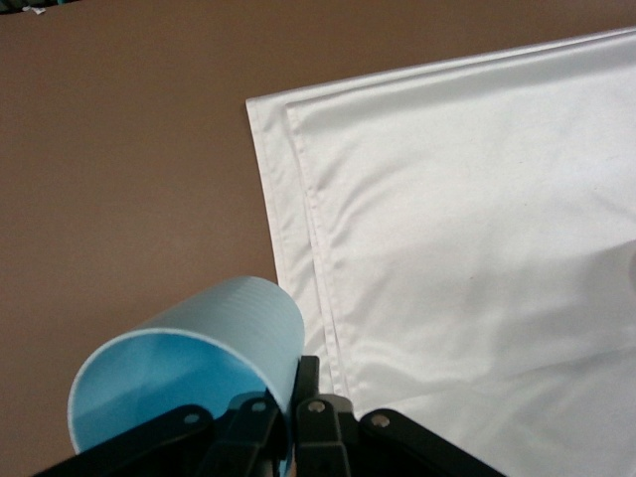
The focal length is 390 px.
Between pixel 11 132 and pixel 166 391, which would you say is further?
pixel 11 132

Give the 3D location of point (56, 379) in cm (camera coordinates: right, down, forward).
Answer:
(-31.2, 16.0, 44.9)

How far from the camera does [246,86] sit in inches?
17.16

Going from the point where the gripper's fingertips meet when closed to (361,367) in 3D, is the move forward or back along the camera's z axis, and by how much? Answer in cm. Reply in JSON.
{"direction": "forward", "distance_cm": 27.5}

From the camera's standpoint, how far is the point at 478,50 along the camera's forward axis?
42.8 centimetres

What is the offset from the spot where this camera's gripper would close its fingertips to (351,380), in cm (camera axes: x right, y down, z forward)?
(4.5, 9.5, 27.5)

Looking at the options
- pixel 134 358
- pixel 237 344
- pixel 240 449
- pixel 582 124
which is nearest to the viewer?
pixel 240 449

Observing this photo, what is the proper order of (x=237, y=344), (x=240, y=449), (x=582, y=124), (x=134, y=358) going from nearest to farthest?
(x=240, y=449) → (x=237, y=344) → (x=134, y=358) → (x=582, y=124)

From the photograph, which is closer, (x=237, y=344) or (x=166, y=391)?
(x=237, y=344)

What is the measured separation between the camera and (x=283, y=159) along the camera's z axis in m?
0.436

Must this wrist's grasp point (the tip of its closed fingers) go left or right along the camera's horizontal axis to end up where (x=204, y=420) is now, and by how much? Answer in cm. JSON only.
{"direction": "left", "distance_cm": 2.3}

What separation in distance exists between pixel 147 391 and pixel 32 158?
423 mm

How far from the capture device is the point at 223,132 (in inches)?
17.25

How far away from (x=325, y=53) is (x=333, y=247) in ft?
0.721

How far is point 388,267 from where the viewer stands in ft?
1.431

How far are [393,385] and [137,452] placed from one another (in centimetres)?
38.3

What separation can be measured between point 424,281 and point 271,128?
0.803ft

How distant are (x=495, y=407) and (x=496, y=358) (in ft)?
0.189

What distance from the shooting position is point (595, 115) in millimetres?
426

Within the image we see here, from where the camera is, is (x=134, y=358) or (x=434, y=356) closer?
(x=134, y=358)

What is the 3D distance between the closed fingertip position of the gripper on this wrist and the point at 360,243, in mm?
284

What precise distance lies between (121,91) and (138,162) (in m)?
0.083

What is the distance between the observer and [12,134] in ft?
1.452

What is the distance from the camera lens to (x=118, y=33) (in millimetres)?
438

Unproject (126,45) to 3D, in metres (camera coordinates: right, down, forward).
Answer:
(-0.223, -0.227, 0.438)

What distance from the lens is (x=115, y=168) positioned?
442 mm

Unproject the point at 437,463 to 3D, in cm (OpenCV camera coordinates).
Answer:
(2.8, 5.3, 9.2)
